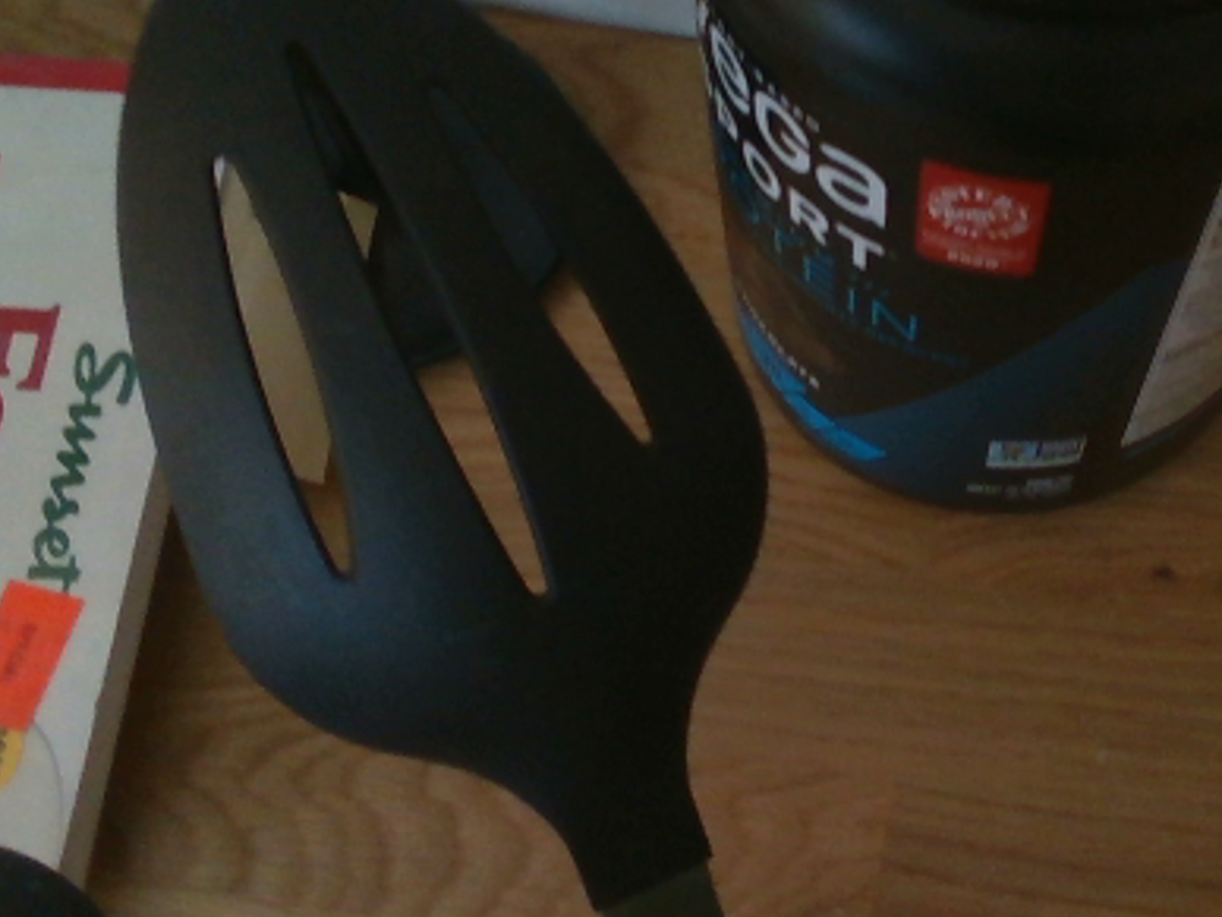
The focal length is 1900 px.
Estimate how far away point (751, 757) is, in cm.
43.9
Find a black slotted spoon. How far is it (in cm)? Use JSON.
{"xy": [307, 64], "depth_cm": 22.8}
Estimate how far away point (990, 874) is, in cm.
42.8
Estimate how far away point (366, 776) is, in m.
0.439
